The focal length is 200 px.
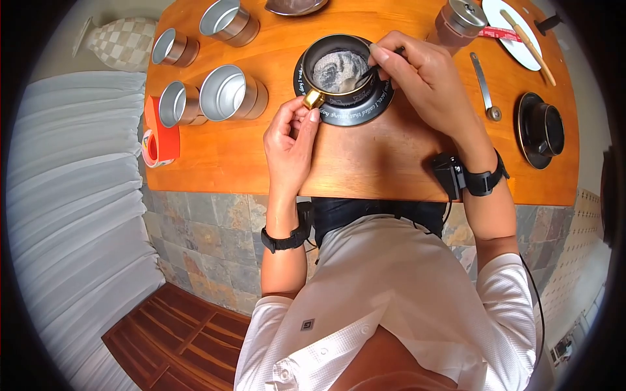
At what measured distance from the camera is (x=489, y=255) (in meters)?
0.21

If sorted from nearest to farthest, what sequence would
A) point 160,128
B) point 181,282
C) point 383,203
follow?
1. point 160,128
2. point 383,203
3. point 181,282

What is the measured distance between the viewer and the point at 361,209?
480 mm

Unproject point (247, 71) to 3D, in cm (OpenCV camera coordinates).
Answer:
(-11.5, -22.1, 28.5)

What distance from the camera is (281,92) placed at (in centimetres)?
28.4

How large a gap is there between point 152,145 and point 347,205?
501mm

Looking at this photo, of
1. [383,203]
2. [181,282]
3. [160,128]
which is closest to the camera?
[160,128]

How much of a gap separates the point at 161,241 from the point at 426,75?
2.56 metres

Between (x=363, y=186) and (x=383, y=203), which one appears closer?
(x=363, y=186)

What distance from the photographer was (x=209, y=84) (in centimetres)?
22.5

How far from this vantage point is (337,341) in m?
0.17

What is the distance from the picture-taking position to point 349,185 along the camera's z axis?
29.7 cm

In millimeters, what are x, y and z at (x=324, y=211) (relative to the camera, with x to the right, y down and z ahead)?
(29, 40, 536)

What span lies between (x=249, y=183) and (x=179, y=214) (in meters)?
1.61

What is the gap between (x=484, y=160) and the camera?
0.15 metres

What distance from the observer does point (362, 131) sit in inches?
10.63

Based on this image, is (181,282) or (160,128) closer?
(160,128)

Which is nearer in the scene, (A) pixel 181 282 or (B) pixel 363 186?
(B) pixel 363 186

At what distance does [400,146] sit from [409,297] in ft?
0.68

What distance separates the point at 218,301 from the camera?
176.2 centimetres

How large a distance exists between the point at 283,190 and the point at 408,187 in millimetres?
183

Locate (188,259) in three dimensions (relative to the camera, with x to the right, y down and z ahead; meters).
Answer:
(-1.262, 0.633, 1.648)

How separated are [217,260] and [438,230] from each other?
1.64m
